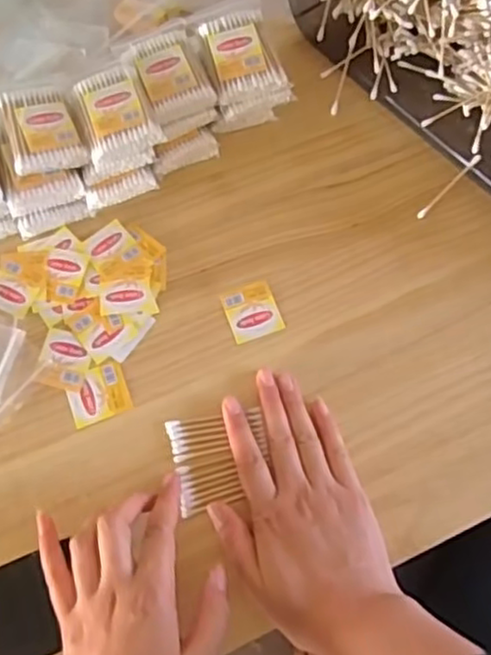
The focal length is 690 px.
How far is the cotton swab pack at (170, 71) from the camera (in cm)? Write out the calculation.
Opposite edges: (152, 35), (190, 118)
Actual size ≈ 7.3 cm
Size in the image = √((190 - 152)² + (118 - 35)²) = 91 px
Distance from the camera = focal length × actual size / size in the image = 690 × 7.3 / 91 = 55.4 cm
